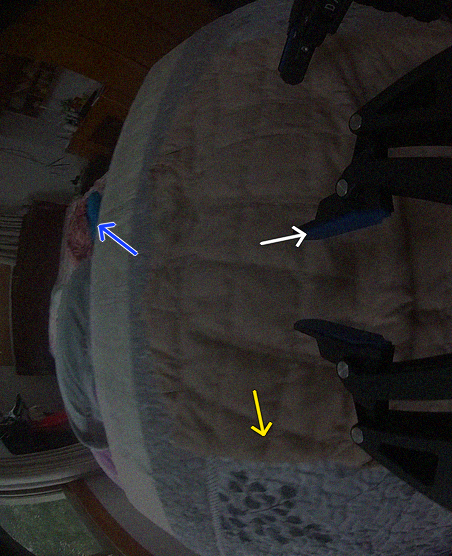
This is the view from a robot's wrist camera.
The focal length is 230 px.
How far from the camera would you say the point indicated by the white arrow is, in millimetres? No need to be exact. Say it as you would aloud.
One hundred eight millimetres.
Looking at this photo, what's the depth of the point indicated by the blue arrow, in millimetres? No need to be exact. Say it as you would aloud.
Four hundred forty-seven millimetres.
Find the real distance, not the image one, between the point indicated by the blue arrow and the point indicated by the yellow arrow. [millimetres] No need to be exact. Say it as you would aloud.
Four hundred ninety millimetres.
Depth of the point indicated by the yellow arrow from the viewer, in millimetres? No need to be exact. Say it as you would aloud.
One hundred fifty-four millimetres.
